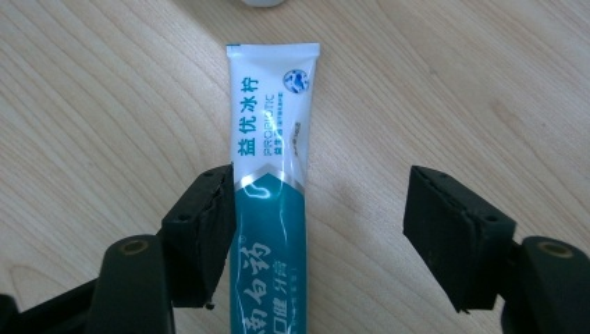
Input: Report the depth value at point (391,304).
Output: About 15 cm.
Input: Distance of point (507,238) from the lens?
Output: About 7 cm.
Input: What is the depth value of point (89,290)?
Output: About 6 cm.
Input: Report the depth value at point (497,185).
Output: About 16 cm.
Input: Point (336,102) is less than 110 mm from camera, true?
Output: No.
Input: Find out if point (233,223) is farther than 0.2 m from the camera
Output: No.
